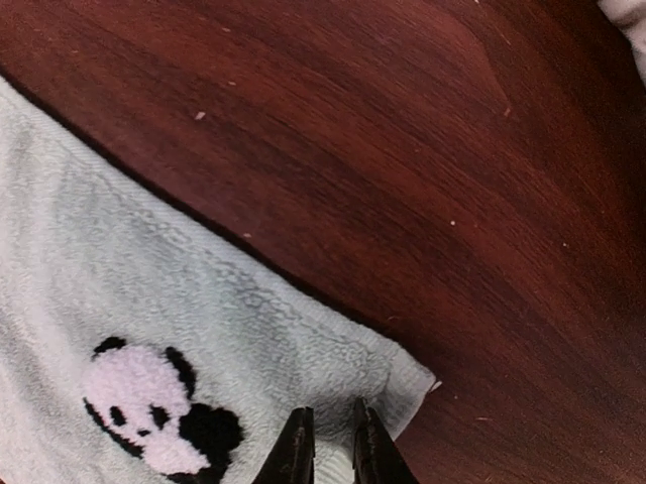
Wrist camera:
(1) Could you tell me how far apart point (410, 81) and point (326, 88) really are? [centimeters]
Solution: about 2.3 cm
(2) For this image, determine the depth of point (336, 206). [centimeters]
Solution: about 9.1 cm
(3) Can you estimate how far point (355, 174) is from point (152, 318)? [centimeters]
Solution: about 7.4 cm
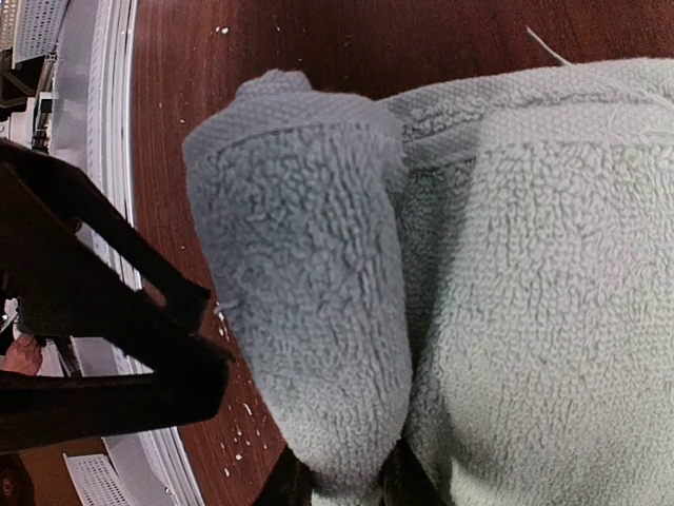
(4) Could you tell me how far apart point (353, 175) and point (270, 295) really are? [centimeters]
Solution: about 2.6 cm
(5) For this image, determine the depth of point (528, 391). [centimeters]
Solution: about 6.4 cm
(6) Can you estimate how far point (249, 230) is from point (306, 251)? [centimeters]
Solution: about 1.1 cm
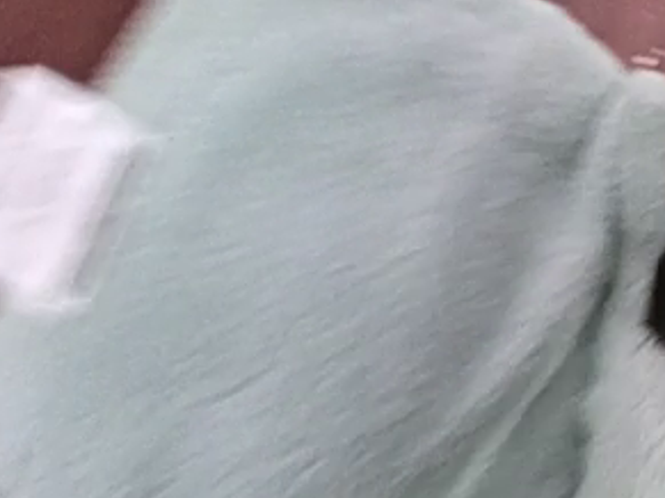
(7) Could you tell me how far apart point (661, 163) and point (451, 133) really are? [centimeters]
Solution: about 3.8 cm
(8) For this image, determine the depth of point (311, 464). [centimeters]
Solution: about 12.6 cm
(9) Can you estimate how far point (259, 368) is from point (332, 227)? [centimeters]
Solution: about 2.7 cm
